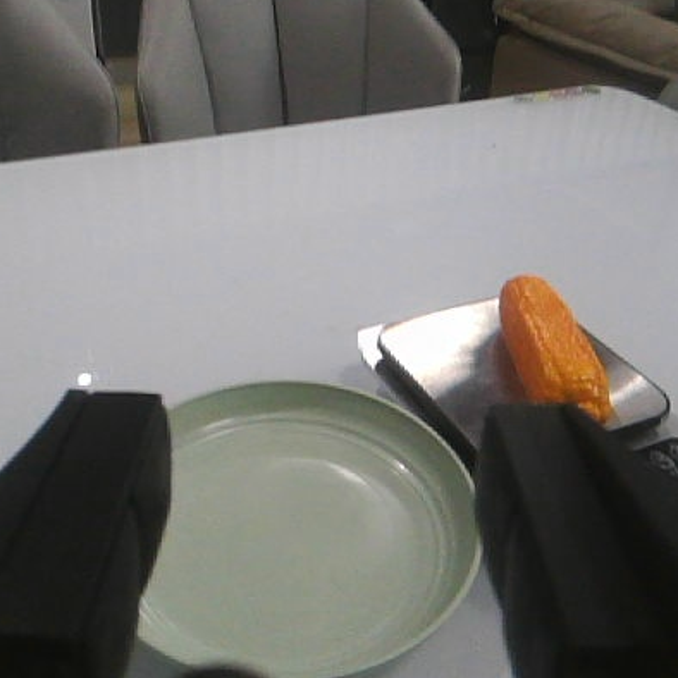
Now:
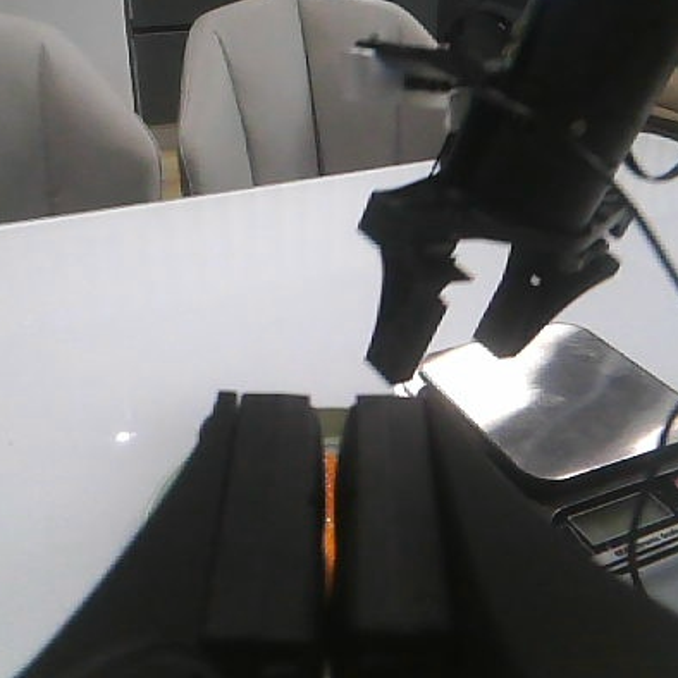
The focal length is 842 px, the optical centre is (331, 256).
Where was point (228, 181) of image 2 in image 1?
[188, 126]
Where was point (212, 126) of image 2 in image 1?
[173, 67]
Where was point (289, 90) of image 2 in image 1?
[254, 30]
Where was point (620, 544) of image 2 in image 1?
hidden
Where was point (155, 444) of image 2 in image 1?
hidden
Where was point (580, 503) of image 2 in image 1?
hidden
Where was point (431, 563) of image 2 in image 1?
on the gripper
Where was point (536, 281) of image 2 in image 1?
moved
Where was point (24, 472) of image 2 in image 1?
out of view
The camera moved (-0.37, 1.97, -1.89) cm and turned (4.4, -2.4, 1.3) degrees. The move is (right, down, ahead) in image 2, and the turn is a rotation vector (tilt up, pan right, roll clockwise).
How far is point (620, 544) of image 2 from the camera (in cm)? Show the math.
Same point in image 1: hidden, so can't triangulate
Depth ≈ 43.2 cm
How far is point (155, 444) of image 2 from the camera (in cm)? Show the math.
Same point in image 1: hidden, so can't triangulate
Depth ≈ 53.9 cm
